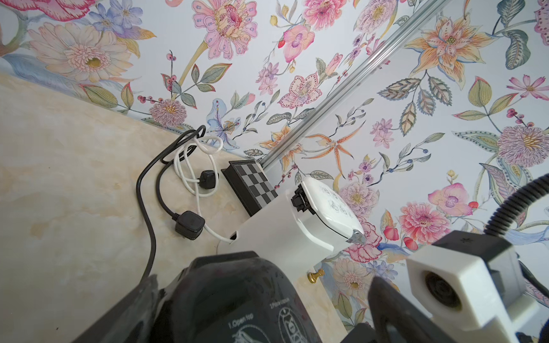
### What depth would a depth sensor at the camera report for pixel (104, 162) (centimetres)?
34.9 centimetres.

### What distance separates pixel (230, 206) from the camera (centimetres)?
55.4 centimetres.

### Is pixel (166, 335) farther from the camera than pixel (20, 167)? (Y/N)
N.

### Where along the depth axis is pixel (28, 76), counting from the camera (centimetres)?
35.2 centimetres.

